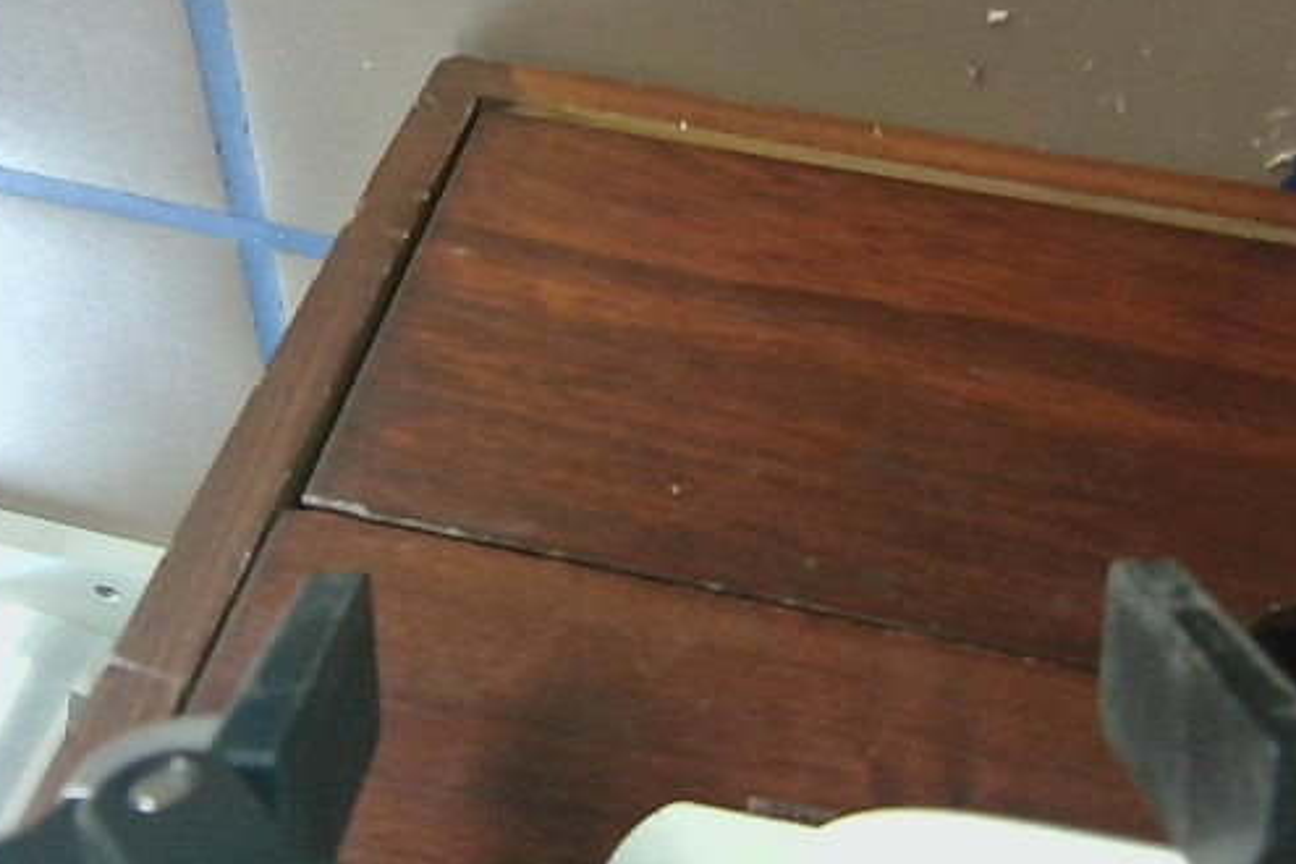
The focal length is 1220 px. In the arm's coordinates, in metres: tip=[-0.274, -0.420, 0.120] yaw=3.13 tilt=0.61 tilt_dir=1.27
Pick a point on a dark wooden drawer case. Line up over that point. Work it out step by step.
Dark wooden drawer case: at (739, 438)
Going straight down, the gripper lands at: (839, 43)
Error right in the picture ≈ -0.005 m
Error up in the picture ≈ -0.014 m
Picture right, in the arm's axes = (cos(yaw), sin(yaw)) = (cos(3.13), sin(3.13)) = (-1.000, 0.012)
Picture up, in the arm's axes = (-sin(yaw), cos(yaw)) = (-0.012, -1.000)
Move = error right × picture right + error up × picture up = -0.005 × (-1.000, 0.012) + (-0.014) × (-0.012, -1.000) = (0.005, 0.014) m
New position = tip + move = (-0.274, -0.420) + (0.005, 0.014) = (-0.269, -0.406) m
Distance to move = √(0.005² + 0.014²) = 0.015 m
Lined up to begin with (within 0.02 m)? 0.015 < 0.02, so yes
